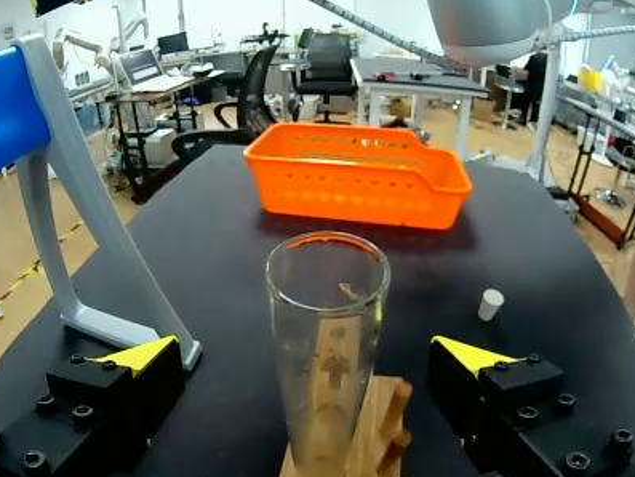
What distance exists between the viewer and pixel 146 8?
461.8cm

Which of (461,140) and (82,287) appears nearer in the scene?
(82,287)

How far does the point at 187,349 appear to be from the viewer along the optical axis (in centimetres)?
25.8

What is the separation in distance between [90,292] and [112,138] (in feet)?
9.714

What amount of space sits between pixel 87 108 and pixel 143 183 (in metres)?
2.844

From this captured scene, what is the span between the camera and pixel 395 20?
412.9cm

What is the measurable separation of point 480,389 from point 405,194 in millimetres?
351

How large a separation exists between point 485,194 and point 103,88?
3175 millimetres

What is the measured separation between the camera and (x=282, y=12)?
4347 millimetres

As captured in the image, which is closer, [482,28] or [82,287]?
[482,28]

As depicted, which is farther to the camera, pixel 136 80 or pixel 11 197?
pixel 11 197

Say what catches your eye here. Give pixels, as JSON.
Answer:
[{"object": "test tube", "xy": [327, 348]}]

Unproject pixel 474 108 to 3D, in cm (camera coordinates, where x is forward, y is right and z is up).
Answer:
(398.6, 212.9, 171.7)

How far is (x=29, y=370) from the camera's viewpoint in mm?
226

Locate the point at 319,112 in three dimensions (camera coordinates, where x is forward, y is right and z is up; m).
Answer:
(3.441, 0.025, 1.331)

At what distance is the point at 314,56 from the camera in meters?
2.835

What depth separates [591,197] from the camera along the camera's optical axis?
7.207 feet

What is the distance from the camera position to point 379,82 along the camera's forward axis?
5.059 feet
